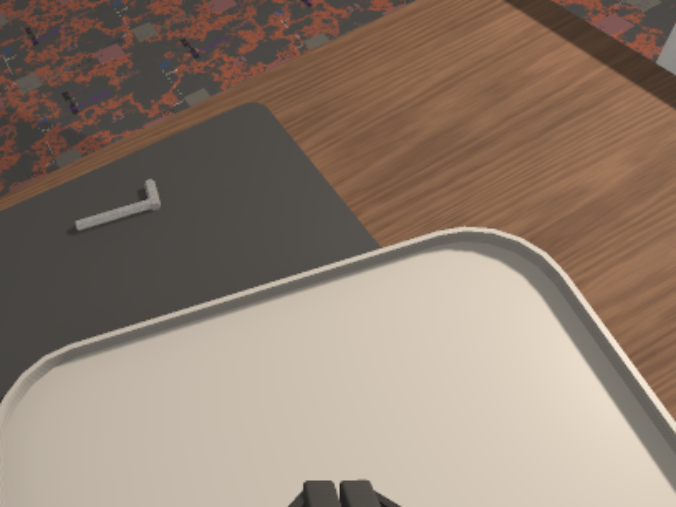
For this image, determine the depth of the hex key located at (125, 211). (in m) Reply in plain English.
0.276 m or so.
For my depth test, please say which of the tray located at (391, 401) and pixel (146, 2) is the farther object. Reply in plain English.
The farther one is pixel (146, 2).
Need to know how much deeper pixel (499, 19) is than pixel (650, 148). (in m) Reply in plain English.
Approximately 0.055 m.
Determine the distance from pixel (443, 418) to the tray located at (391, 401). (in m) Reply in plain English.
0.018 m or so.
